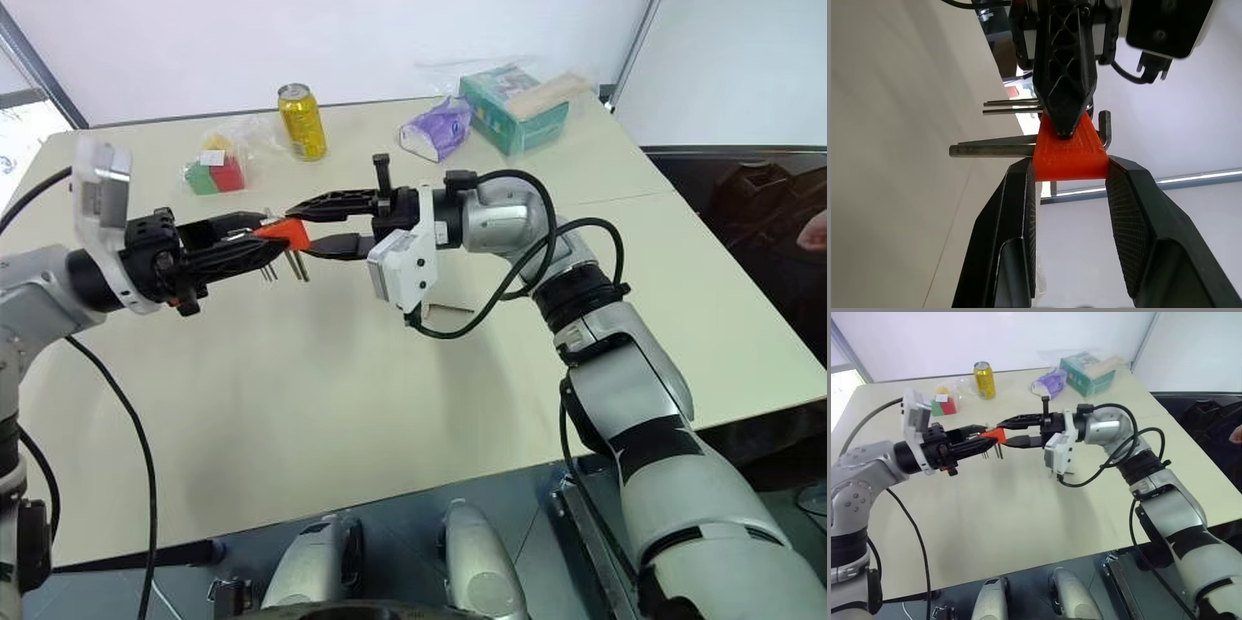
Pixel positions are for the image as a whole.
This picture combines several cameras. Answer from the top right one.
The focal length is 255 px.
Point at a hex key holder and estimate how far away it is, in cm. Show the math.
Pixel: (1068, 155)
Edge pixels: (1034, 148), (1102, 144)
Apparent size = sqrt((1102 - 1034)^2 + (148 - 144)^2) = 68 px
Real size ≈ 2.6 cm
Distance = focal length * real size / apparent size = 255 * 2.6 / 68 = 9.8 cm
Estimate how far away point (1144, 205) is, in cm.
6.4
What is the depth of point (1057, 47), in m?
0.102
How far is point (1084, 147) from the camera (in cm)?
9.7
